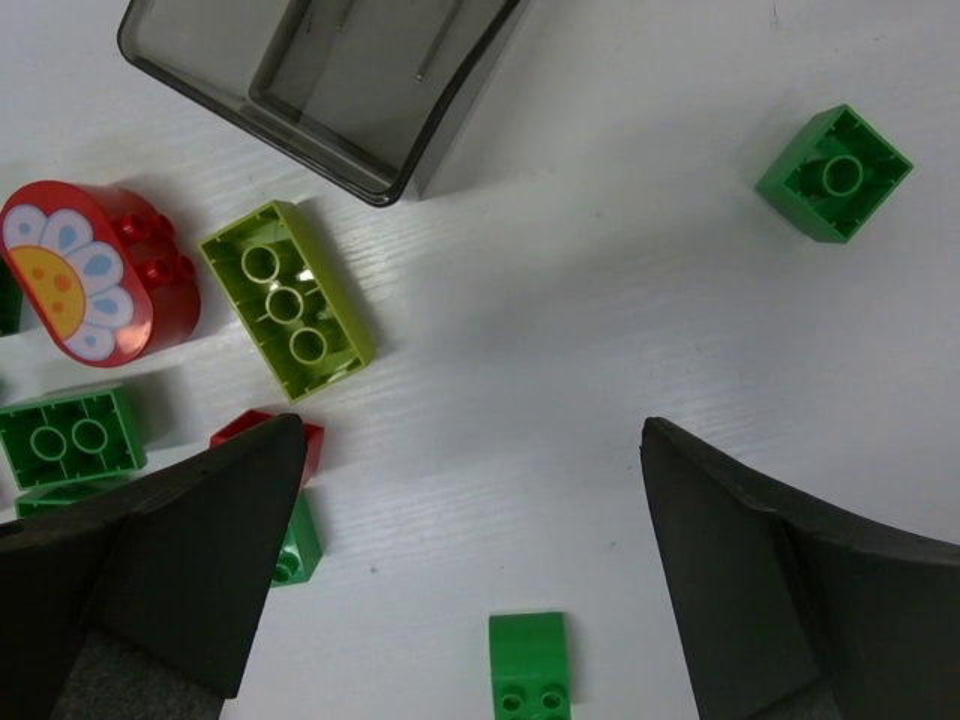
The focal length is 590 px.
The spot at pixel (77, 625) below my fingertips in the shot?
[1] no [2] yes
[2]
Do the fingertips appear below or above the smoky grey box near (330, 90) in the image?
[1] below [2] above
[1]
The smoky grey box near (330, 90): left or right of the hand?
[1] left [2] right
[1]
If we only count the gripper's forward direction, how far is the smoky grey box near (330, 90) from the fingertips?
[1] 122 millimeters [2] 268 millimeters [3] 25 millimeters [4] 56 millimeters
[1]
